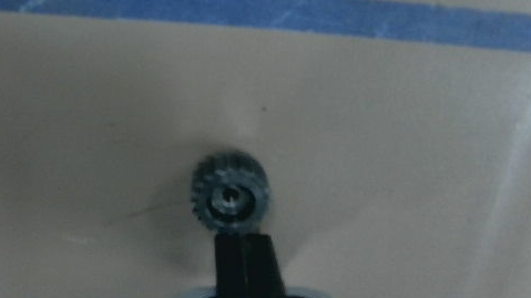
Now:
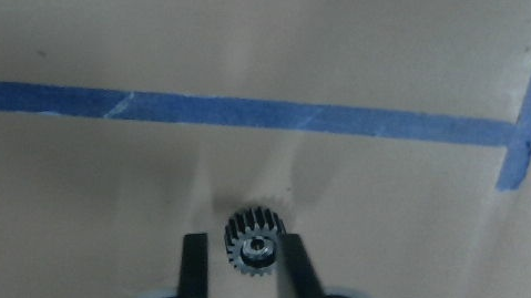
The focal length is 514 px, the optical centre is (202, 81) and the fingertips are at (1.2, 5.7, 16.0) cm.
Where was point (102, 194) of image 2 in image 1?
[27, 115]
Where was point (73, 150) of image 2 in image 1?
out of view
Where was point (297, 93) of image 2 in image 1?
out of view
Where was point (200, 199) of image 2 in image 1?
[151, 124]
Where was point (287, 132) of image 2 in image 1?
[259, 32]
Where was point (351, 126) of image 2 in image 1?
[344, 24]
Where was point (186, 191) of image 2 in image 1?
[133, 112]
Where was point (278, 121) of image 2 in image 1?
[247, 16]
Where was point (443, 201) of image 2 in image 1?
[466, 126]
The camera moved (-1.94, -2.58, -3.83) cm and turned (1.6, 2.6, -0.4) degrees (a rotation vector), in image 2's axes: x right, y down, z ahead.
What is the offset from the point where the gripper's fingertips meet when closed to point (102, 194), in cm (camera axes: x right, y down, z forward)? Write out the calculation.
Same point in image 1: (27, 115)
Lens distortion: small
Corrected for the turn = (27, 115) rotated by (-1.6, -2.6, 0.4) degrees = (0, 129)
Disparity in x = 0 - 102 = -102 px
Pixels from centre = 0 - 202 = -202 px
Depth = (focal length * move right - pixels from centre * move ahead) / disparity = (514 * (-1.94) - (-202) * (-3.83)) / (-102) = (-997.16 - 773.66) / (-102) = -1770.82 / (-102) = 17.4 cm
Right of the camera = (x - centre x) * depth / focal length = (102 - 202) * 17.4 / 514 = -3.4 cm
Down from the camera = (y - centre y) * depth / focal length = (194 - 81) * 17.4 / 514 = 3.8 cm
Offset = (right, down, depth) - fingertips = (-3.4, 3.8, 17.4) - (1.2, 5.7, 16.0) = (-4.6, -1.9, 1.4) cm
Between the fingers? no
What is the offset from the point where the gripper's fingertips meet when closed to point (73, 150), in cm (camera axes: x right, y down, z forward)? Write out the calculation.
Same point in image 1: out of view, so can't triangulate
Estimated depth ≈ 16.8 cm
Right of the camera = (x - centre x) * depth / focal length = (73 - 202) * 16.8 / 514 = -4.2 cm
Down from the camera = (y - centre y) * depth / focal length = (150 - 81) * 16.8 / 514 = 2.3 cm
Offset = (right, down, depth) - fingertips = (-4.2, 2.3, 16.8) - (1.2, 5.7, 16.0) = (-5.4, -3.4, 0.8) cm
Between the fingers? no
